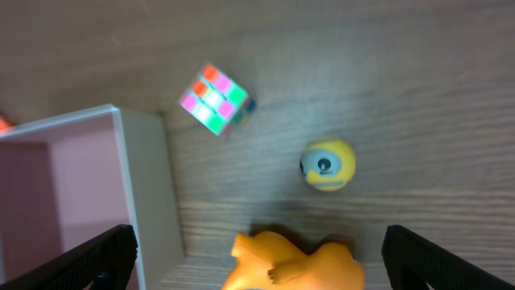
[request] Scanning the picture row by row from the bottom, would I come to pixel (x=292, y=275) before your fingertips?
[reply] Yes
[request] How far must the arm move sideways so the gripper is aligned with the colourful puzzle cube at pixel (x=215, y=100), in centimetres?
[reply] Left: 4.4 cm
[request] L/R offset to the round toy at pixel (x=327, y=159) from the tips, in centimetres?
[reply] Right: 7.0 cm
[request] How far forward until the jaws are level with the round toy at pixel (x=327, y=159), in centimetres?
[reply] 15.5 cm
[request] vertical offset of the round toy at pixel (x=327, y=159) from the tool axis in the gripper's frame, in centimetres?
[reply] Down: 4.9 cm
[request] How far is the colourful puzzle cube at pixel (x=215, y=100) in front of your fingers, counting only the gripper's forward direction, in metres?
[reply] 0.202 m
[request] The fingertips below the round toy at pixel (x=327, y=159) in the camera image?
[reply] Yes
